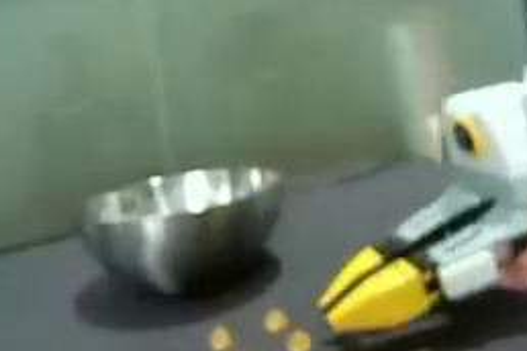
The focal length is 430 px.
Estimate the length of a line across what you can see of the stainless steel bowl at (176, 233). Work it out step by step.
Actual size ≈ 15.8 cm
Opposite edges: (84, 236), (272, 227)
Size in the image = √((272 - 84)² + (236 - 227)²) = 188 px
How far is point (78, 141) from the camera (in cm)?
69.7
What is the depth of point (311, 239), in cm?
49.1
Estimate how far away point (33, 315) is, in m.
0.36
